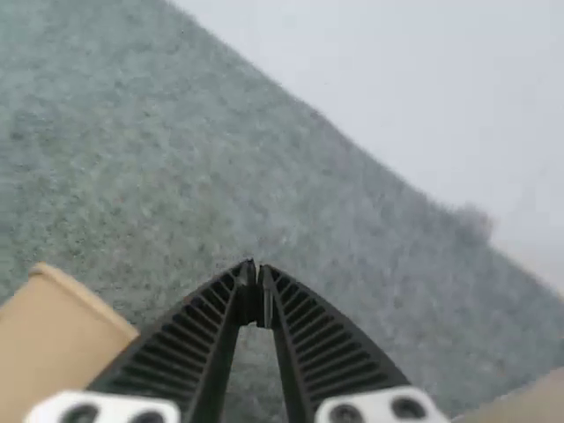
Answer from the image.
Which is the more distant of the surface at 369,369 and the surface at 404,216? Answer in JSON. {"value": "surface at 404,216"}
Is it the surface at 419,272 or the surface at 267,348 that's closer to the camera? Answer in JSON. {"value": "surface at 267,348"}
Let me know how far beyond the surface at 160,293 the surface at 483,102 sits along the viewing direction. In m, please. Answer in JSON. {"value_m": 0.048}
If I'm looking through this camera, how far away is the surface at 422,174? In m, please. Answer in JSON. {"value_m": 0.293}
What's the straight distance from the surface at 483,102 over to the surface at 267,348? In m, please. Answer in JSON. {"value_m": 0.195}
